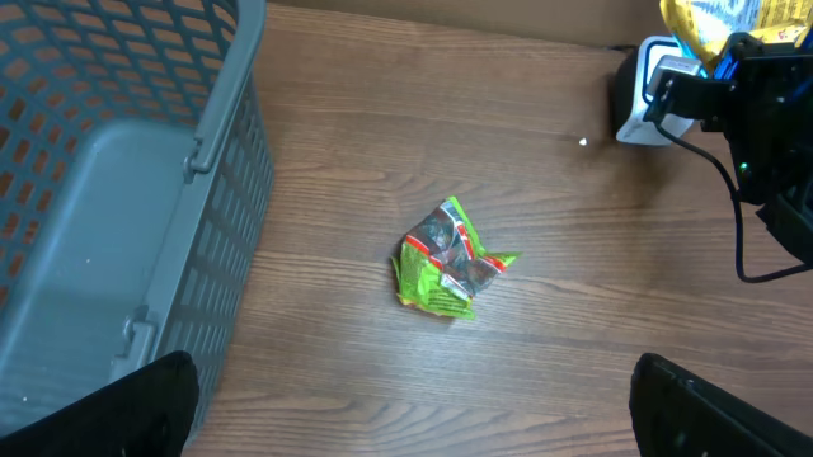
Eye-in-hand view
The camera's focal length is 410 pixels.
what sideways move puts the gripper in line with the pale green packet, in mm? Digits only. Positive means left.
-45
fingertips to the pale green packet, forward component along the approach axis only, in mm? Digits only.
344
